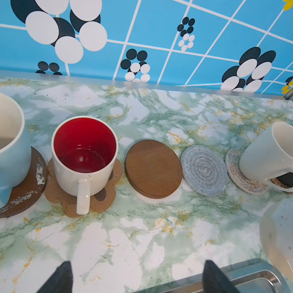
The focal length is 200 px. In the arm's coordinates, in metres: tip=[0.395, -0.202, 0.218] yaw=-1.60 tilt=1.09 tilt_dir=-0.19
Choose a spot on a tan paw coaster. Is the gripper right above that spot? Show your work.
Tan paw coaster: at (56, 195)
Going straight down, the gripper lands at: (87, 290)
Gap right in the image ≈ -0.064 m
Gap up in the image ≈ 0.116 m
Image right, in the arm's axes = (cos(yaw), sin(yaw)) = (cos(-1.60), sin(-1.60)) = (-0.029, -1.000)
Image up, in the arm's axes = (-sin(yaw), cos(yaw)) = (1.000, -0.029)
Move = gap right × image right + gap up × image up = -0.064 × (-0.029, -1.000) + 0.116 × (1.000, -0.029) = (0.118, 0.061) m
Target = tip + move = (0.395, -0.202) + (0.118, 0.061) = (0.513, -0.141) m
Distance to move = √(0.118² + 0.061²) = 0.133 m
Lined up (within 0.02 m)? 0.133 ≥ 0.02, so no
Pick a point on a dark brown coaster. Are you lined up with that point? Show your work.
Dark brown coaster: at (25, 198)
Going straight down, the gripper lands at: (87, 290)
Gap right in the image ≈ -0.105 m
Gap up in the image ≈ 0.105 m
Image right, in the arm's axes = (cos(yaw), sin(yaw)) = (cos(-1.60), sin(-1.60)) = (-0.029, -1.000)
Image up, in the arm's axes = (-sin(yaw), cos(yaw)) = (1.000, -0.029)
Move = gap right × image right + gap up × image up = -0.105 × (-0.029, -1.000) + 0.105 × (1.000, -0.029) = (0.108, 0.102) m
Target = tip + move = (0.395, -0.202) + (0.108, 0.102) = (0.503, -0.100) m
Distance to move = √(0.108² + 0.102²) = 0.149 m
Lined up (within 0.02 m)? 0.149 ≥ 0.02, so no
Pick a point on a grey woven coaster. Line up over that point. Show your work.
Grey woven coaster: at (204, 170)
Going straight down, the gripper lands at: (87, 290)
Gap right in the image ≈ 0.204 m
Gap up in the image ≈ 0.194 m
Image right, in the arm's axes = (cos(yaw), sin(yaw)) = (cos(-1.60), sin(-1.60)) = (-0.029, -1.000)
Image up, in the arm's axes = (-sin(yaw), cos(yaw)) = (1.000, -0.029)
Move = gap right × image right + gap up × image up = 0.204 × (-0.029, -1.000) + 0.194 × (1.000, -0.029) = (0.188, -0.210) m
Target = tip + move = (0.395, -0.202) + (0.188, -0.210) = (0.583, -0.412) m
Distance to move = √(0.188² + (-0.210)²) = 0.282 m
Lined up to begin with (within 0.02 m)? 0.282 ≥ 0.02, so no
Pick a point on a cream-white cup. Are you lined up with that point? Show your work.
Cream-white cup: at (271, 158)
Going straight down, the gripper lands at: (87, 290)
Gap right in the image ≈ 0.282 m
Gap up in the image ≈ 0.184 m
Image right, in the arm's axes = (cos(yaw), sin(yaw)) = (cos(-1.60), sin(-1.60)) = (-0.029, -1.000)
Image up, in the arm's axes = (-sin(yaw), cos(yaw)) = (1.000, -0.029)
Move = gap right × image right + gap up × image up = 0.282 × (-0.029, -1.000) + 0.184 × (1.000, -0.029) = (0.176, -0.287) m
Target = tip + move = (0.395, -0.202) + (0.176, -0.287) = (0.571, -0.489) m
Distance to move = √(0.176² + (-0.287)²) = 0.337 m
Lined up (within 0.02 m)? 0.337 ≥ 0.02, so no
